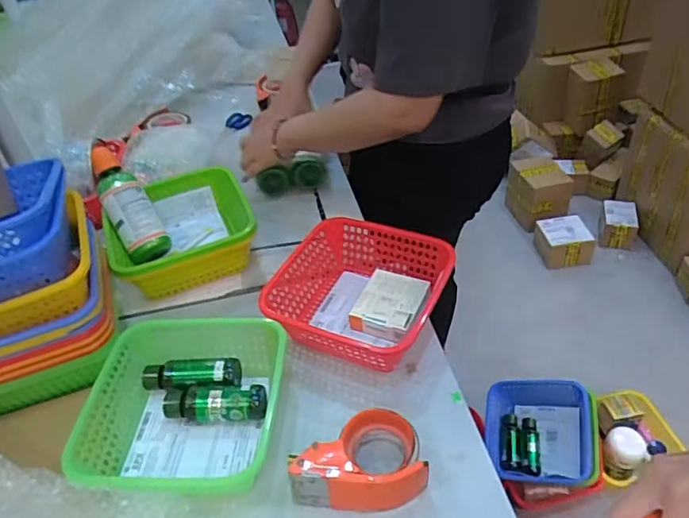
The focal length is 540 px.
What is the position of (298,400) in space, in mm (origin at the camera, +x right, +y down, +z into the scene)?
(-59, 184, 700)

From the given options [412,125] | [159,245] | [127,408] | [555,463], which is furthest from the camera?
[555,463]

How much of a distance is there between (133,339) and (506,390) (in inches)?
36.56

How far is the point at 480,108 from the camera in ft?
2.844

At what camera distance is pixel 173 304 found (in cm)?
84.4

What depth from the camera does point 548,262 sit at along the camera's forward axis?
1.925 meters

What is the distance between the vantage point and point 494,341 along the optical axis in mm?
1761

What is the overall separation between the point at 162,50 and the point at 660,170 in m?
1.700

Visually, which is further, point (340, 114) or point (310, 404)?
point (340, 114)

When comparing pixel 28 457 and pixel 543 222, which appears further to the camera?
pixel 543 222

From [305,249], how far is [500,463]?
0.764 metres

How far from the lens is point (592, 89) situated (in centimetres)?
242.6

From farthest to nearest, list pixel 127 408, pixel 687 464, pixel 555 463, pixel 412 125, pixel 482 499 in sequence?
pixel 555 463
pixel 412 125
pixel 127 408
pixel 482 499
pixel 687 464

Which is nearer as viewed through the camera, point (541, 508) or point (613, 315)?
point (541, 508)

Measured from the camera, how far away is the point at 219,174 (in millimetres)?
919

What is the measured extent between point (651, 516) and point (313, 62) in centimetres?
93.0

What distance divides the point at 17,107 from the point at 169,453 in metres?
0.649

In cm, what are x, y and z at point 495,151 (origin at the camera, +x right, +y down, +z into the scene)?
(26.5, -18.9, 94.5)

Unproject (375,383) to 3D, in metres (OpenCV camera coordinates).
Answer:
(0.040, 0.163, 0.708)

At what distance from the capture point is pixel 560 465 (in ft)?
3.965

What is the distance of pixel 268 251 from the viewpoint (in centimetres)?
94.2

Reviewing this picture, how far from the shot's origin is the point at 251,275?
34.89 inches

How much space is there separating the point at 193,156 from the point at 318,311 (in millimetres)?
445
